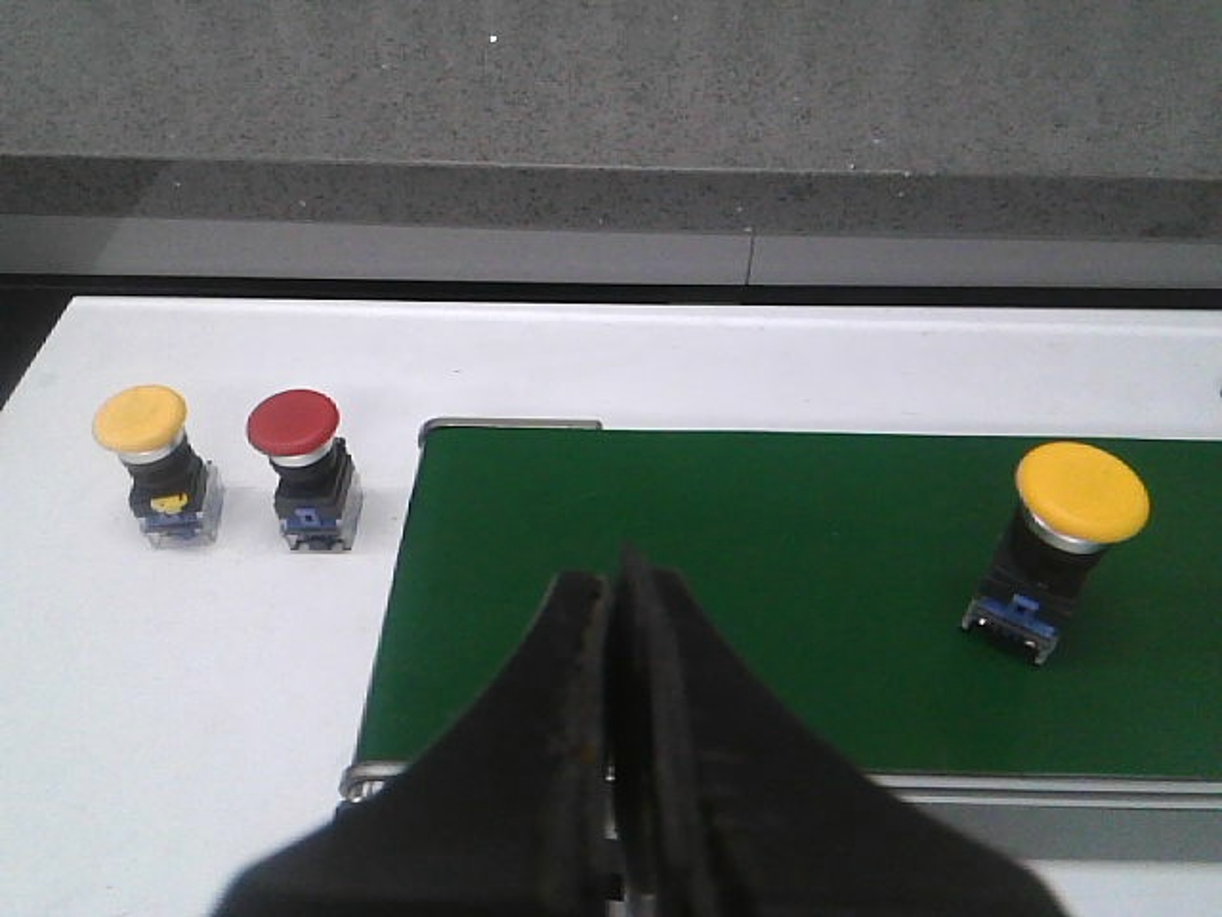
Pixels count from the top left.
(1) Looking at the gripper camera image, is the red button near (x=294, y=421) narrower than 20 mm?
A: No
B: Yes
Solution: A
(2) The yellow button near (x=1075, y=486) is the destination. Which way should the red button near (x=294, y=421) be pushed: left or right?
A: left
B: right
Solution: B
